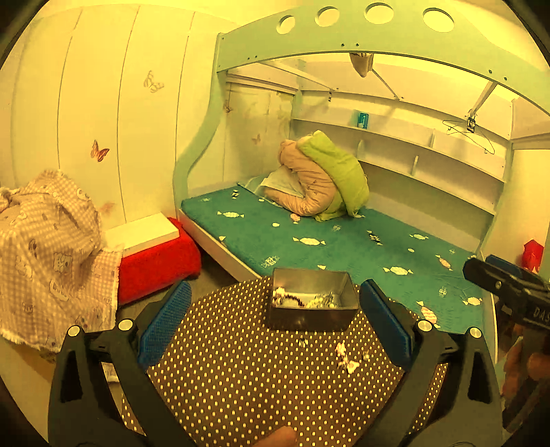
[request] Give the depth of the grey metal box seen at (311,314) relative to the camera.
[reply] Approx. 30.4 centimetres
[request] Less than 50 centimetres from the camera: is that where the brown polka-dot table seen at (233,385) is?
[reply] Yes
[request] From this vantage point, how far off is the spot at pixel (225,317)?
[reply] Approx. 33.9 centimetres
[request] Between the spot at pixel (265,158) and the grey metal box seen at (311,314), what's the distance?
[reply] Approx. 171.0 centimetres
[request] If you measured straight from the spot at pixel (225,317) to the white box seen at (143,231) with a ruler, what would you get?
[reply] Approx. 101.8 centimetres
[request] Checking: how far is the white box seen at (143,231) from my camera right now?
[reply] Approx. 107.7 centimetres
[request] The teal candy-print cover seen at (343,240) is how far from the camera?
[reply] Approx. 116.0 centimetres
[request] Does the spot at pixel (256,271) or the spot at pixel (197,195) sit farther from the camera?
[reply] The spot at pixel (197,195)
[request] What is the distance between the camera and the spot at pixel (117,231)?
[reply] Approx. 103.6 centimetres
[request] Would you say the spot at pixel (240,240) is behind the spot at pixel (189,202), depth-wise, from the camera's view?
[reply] No
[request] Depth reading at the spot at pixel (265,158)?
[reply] Approx. 185.2 centimetres
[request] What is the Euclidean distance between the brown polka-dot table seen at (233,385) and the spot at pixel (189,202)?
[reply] Approx. 132.2 centimetres
